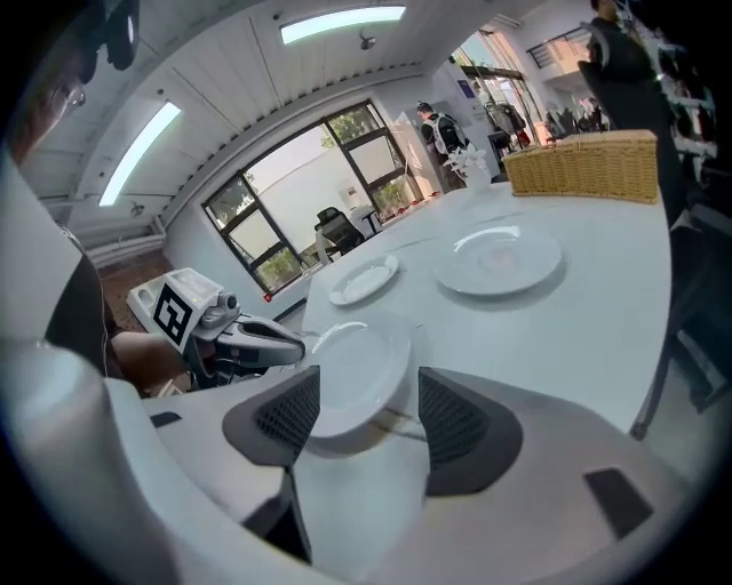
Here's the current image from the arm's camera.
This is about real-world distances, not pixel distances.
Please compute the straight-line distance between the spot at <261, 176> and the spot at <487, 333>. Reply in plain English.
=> Around 3.65 m, point to point.
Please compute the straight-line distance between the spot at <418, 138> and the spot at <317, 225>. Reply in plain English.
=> Around 2.10 m, point to point.
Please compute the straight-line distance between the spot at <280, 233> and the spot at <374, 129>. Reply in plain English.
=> Around 2.65 m, point to point.
